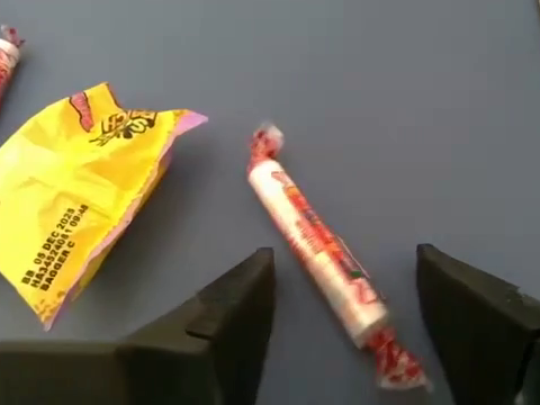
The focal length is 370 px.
<question>Moving your eyes upward from the bottom of the picture, which do you hit first: the pink-red candy roll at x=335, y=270 or the yellow candy packet at x=43, y=208?
(a) the pink-red candy roll
(b) the yellow candy packet</question>
<answer>(a)</answer>
<question>To put a marker next to the pink-red candy roll on the side nearest the yellow candy packet at x=43, y=208, should it go on the left or right of the pink-red candy roll in the photo?
(a) right
(b) left</question>
<answer>(b)</answer>
<question>If you traced a finger across the picture starting from its left side, would it hit the pink-red candy roll after the yellow candy packet at x=43, y=208?
(a) no
(b) yes</question>
<answer>(b)</answer>
<question>Trimming the picture strip by strip from its top, does the yellow candy packet at x=43, y=208 survive longer than the pink-red candy roll?
(a) no
(b) yes</question>
<answer>(a)</answer>
